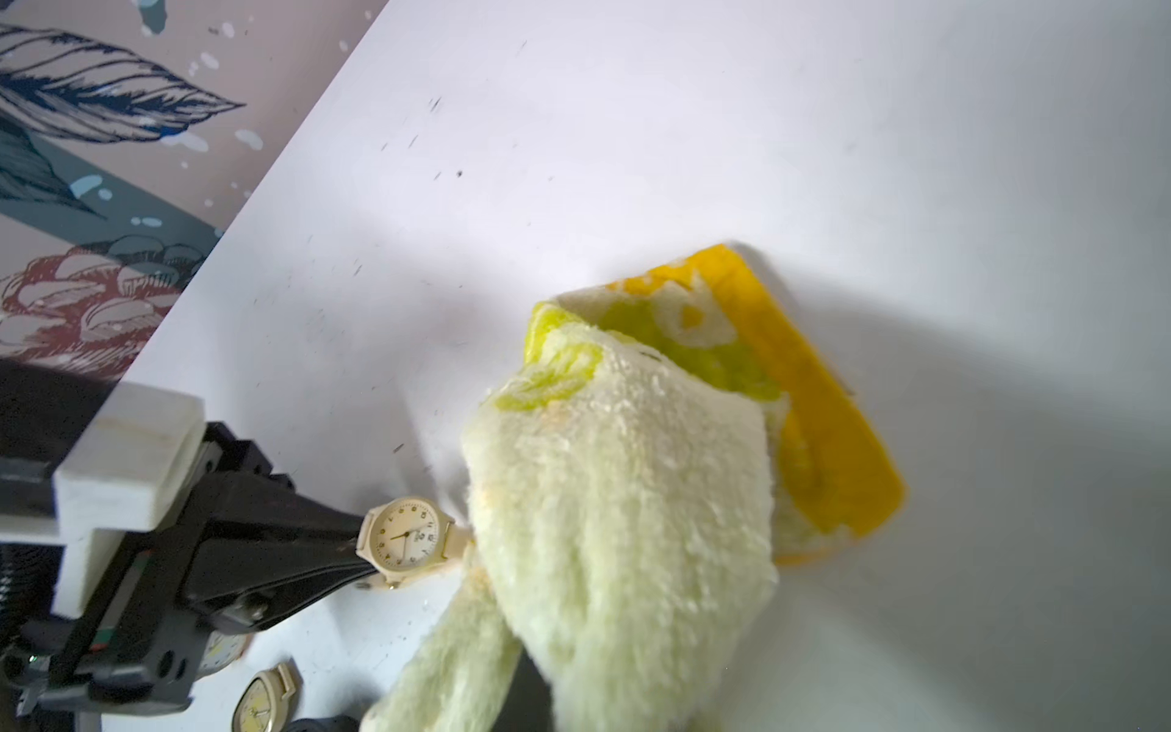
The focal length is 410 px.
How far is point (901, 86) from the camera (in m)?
0.181
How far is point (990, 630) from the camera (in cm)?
11.7
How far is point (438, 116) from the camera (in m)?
0.352
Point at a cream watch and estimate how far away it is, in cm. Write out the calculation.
Location: (408, 537)
Endpoints: (394, 500), (427, 573)
Apparent span = sqrt((427 - 394)^2 + (573 - 500)^2) = 80 px
Physical span ≈ 3.4 cm
Distance = focal length * physical span / apparent span = 410 * 3.4 / 80 = 17.4 cm
